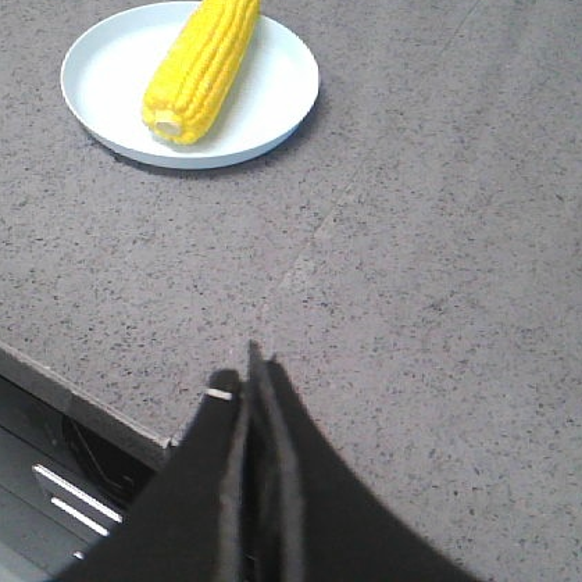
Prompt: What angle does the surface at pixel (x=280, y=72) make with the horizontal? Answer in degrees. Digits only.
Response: 24

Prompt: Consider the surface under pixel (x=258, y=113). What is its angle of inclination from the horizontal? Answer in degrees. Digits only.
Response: 4

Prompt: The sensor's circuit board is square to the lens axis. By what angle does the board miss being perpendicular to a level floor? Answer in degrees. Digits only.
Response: 53

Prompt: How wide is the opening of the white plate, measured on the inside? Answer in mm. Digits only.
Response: 174

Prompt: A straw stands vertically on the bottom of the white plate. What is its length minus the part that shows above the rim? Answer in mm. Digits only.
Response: 18

